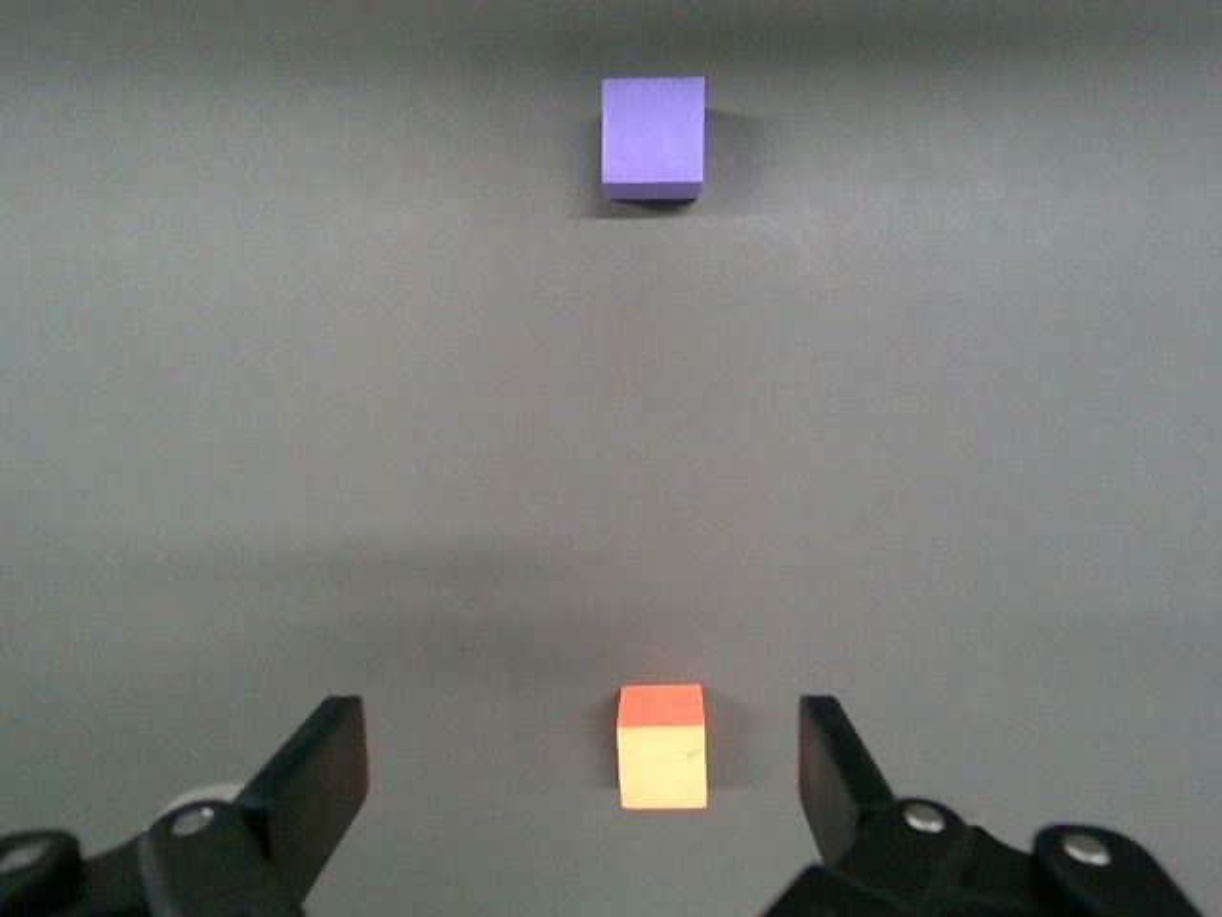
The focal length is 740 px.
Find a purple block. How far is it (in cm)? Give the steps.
Pixel: (655, 113)
Opposite edges: (604, 138), (703, 138)
Apparent size = 703 - 604 = 99 px
Physical size ≈ 6.1 cm
Depth = focal length × physical size / apparent size = 740 × 6.1 / 99 = 45.6 cm
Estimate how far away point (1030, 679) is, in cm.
53.8
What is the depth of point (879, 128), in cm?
48.5
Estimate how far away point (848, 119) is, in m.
0.48
